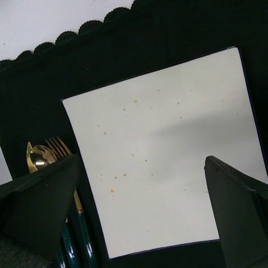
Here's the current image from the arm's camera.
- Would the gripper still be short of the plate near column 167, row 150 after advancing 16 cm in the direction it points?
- no
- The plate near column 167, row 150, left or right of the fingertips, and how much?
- Laterally, the plate near column 167, row 150 lies away from the gripper tips by 2.7 cm right.
